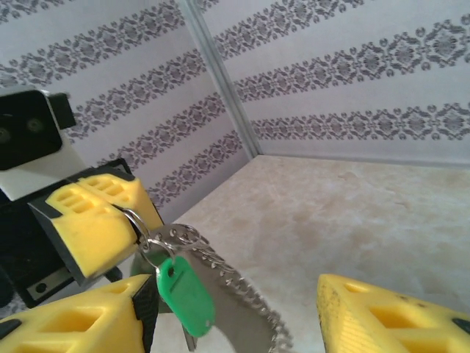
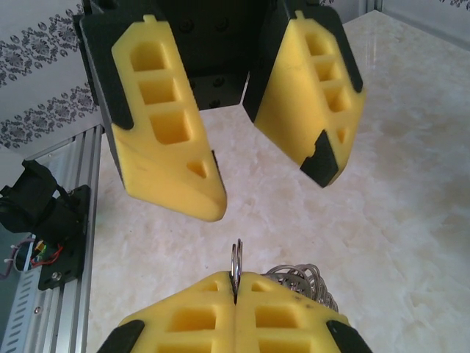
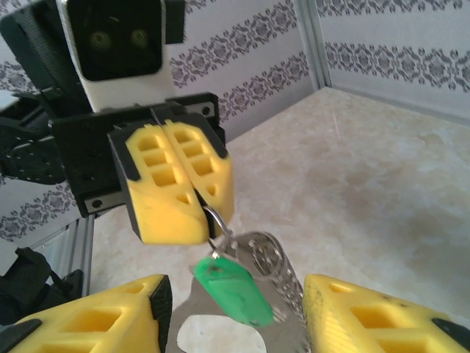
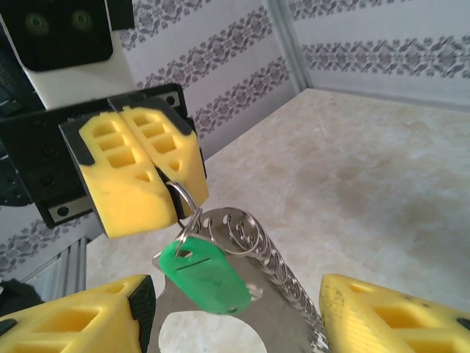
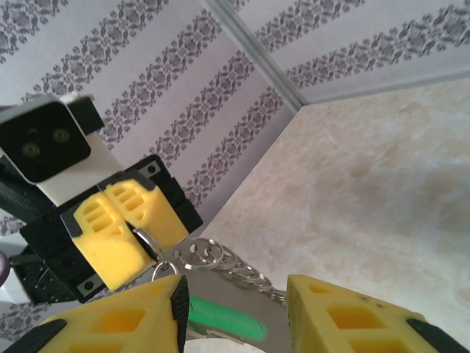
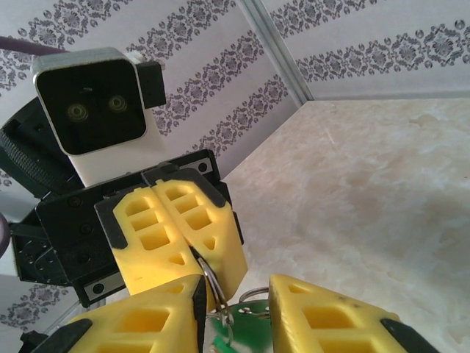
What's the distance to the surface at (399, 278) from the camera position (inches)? Approx. 11.9 in
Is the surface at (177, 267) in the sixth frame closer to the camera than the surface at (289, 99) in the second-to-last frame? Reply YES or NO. YES
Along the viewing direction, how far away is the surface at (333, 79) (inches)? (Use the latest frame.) Approx. 27.7 in
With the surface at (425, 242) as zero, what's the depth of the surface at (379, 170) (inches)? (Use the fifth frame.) Approx. 5.0 in
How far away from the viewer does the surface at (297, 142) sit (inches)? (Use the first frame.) Approx. 32.6 in
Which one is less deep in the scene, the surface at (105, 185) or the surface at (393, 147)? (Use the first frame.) The surface at (105, 185)
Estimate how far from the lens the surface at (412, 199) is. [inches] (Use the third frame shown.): Approx. 16.1 in
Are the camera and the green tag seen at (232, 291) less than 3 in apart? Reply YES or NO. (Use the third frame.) NO
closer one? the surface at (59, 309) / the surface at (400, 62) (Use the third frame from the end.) The surface at (59, 309)
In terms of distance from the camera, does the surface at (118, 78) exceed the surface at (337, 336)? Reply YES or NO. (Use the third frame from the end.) YES
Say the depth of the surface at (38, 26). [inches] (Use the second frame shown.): Approx. 21.5 in
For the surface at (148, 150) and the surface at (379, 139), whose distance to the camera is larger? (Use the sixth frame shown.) The surface at (379, 139)
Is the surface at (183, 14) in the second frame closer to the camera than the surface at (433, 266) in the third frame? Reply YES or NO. YES
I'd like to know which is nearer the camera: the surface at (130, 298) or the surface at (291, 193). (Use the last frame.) The surface at (130, 298)
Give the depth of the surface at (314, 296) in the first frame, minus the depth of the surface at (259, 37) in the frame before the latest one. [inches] -14.4 in
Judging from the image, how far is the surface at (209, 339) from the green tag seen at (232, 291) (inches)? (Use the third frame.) Approx. 11.6 in
